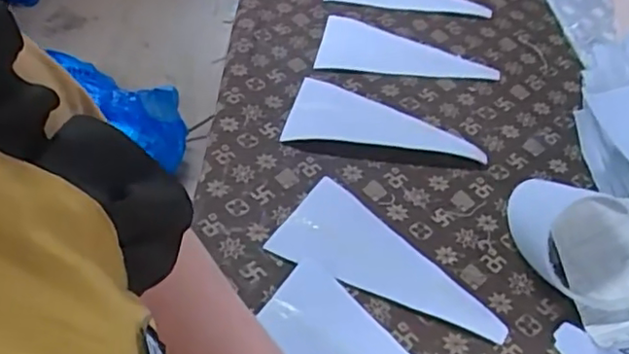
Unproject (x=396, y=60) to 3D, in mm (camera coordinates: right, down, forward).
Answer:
(102, -146, 775)

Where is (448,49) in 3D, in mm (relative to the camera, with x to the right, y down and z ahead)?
(177, -169, 817)

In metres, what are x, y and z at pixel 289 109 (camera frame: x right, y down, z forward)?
(-0.030, -0.079, 0.723)

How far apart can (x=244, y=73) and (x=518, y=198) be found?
34.5 centimetres

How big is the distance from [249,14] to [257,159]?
248 millimetres

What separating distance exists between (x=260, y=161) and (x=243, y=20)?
0.781 ft

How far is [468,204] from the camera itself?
652mm

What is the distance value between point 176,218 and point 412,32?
62.3cm

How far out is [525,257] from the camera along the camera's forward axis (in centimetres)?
58.9

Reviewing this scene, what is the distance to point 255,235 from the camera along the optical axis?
60.4cm

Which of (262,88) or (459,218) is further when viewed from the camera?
(262,88)

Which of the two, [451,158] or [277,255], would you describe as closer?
[277,255]

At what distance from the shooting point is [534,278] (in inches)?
23.70

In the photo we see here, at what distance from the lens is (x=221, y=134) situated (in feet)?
2.247

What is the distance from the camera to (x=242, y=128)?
0.693 meters

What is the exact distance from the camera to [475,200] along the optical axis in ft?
2.151

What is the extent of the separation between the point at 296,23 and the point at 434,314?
433mm

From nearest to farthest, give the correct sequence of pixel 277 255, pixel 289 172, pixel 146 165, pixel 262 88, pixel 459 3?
pixel 146 165
pixel 277 255
pixel 289 172
pixel 262 88
pixel 459 3

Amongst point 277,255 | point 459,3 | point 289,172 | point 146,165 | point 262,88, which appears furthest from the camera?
point 459,3

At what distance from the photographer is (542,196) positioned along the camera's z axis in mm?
619

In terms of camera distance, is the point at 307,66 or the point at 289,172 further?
the point at 307,66

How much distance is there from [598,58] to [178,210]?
0.640 meters

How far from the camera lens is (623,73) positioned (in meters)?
0.695
